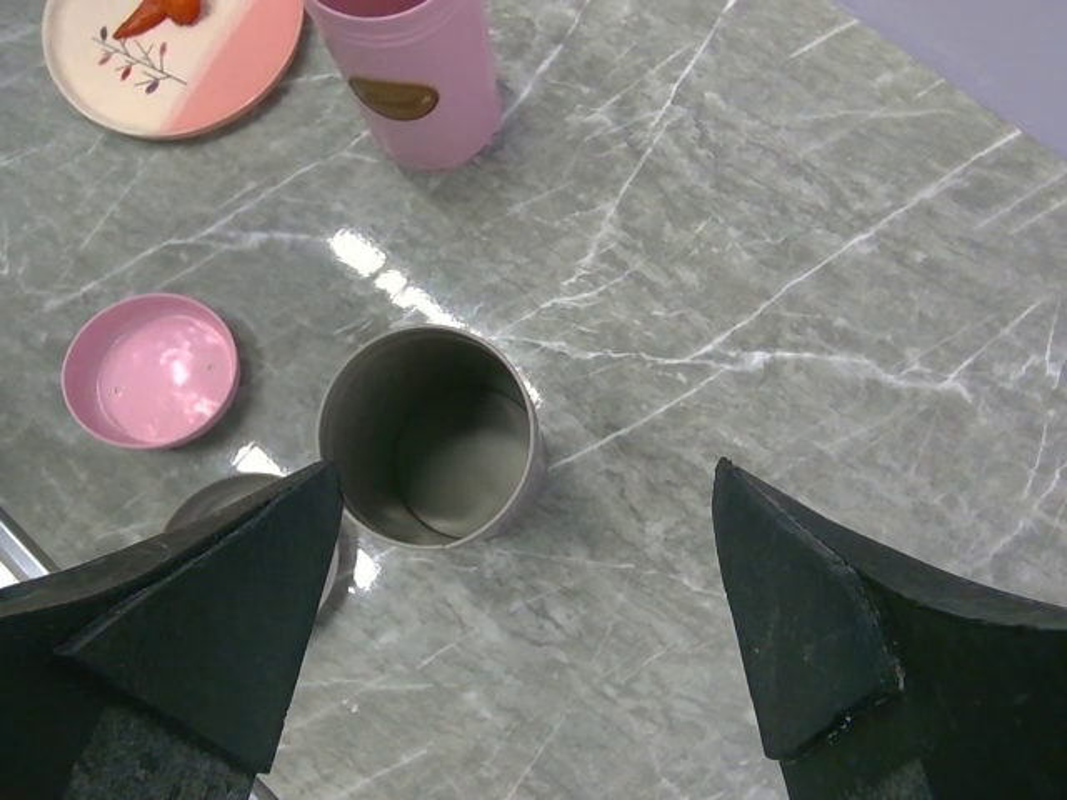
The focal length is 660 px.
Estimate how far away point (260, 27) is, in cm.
51.7
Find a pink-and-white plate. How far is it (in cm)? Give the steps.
Position in the image: (175, 82)
Opposite edges: (49, 69), (285, 69)
Size in pixels = 285 - 49 = 236 px
True size ≈ 19.1 cm
Distance = focal length * true size / size in pixels = 660 * 19.1 / 236 = 53.4 cm
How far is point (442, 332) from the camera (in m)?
0.319
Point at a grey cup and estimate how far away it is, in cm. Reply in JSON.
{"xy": [427, 420], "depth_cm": 46.0}
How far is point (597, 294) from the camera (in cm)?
47.7
